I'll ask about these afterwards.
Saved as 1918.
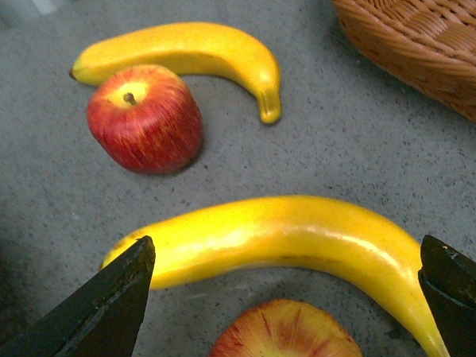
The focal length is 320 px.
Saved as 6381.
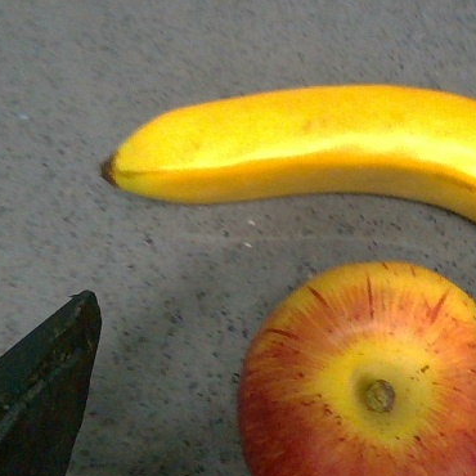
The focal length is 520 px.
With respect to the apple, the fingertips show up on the left side of the frame.
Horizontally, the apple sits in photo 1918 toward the left.
